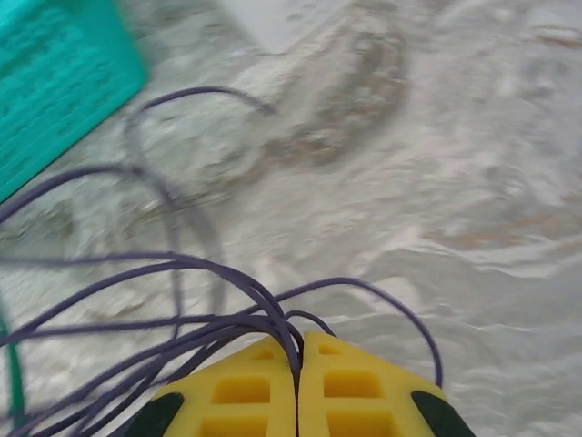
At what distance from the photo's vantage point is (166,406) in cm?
6.0

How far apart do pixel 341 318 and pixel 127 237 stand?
0.477 ft

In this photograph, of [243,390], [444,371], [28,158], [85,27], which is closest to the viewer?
[243,390]

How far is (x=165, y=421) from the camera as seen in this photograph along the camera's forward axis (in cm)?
5.6

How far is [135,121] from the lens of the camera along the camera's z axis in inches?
10.20

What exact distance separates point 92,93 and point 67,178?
67mm

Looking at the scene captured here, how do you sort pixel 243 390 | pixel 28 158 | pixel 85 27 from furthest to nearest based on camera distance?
pixel 28 158 > pixel 85 27 > pixel 243 390

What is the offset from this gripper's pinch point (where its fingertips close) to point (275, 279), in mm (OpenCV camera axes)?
(-10, -1, 107)

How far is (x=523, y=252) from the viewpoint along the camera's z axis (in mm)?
177

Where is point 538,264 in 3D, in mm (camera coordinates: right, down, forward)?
(122, 22, 174)

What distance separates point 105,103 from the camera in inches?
9.77

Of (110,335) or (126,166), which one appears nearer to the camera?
(110,335)

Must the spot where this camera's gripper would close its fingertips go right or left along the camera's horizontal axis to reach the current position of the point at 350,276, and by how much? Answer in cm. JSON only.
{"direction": "right", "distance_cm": 3.0}

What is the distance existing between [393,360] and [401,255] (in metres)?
0.05

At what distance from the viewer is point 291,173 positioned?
0.22m

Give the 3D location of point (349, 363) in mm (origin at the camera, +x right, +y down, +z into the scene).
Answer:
(12, 30, 75)

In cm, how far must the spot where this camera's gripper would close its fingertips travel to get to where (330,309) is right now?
9.8

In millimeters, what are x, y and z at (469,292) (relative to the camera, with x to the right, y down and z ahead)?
(89, 37, 177)

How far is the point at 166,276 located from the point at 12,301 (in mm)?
114

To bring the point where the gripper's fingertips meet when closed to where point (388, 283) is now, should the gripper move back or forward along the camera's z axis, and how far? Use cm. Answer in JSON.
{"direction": "forward", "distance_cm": 9.3}

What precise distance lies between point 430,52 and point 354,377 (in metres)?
0.22

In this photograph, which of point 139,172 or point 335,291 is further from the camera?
point 139,172

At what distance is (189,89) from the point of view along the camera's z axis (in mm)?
257

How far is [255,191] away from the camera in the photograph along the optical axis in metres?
0.22

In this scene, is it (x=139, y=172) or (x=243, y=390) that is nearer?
(x=243, y=390)

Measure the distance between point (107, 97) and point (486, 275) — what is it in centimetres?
26.2

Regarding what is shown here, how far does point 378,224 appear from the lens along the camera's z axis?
197mm
